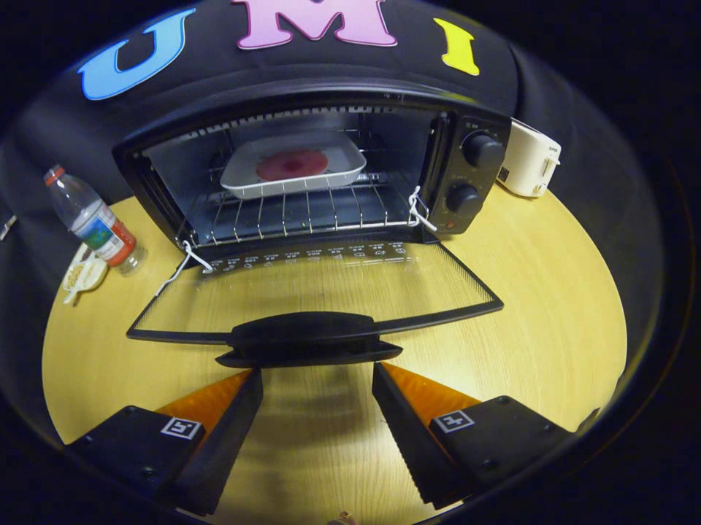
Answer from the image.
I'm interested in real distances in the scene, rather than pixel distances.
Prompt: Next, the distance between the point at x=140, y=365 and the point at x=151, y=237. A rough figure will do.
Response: About 23cm.

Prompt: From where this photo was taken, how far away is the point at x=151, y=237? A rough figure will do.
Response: 28cm.

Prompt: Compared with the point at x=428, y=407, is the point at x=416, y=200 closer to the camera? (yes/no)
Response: no

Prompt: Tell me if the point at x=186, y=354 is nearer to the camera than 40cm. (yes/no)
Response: yes

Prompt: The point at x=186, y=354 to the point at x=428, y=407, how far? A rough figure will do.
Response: 24cm

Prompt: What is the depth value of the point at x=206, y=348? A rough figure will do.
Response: About 20cm from the camera.

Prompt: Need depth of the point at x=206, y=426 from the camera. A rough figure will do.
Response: I'd estimate 6cm.

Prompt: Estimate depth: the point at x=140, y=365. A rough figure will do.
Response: Roughly 17cm from the viewpoint.

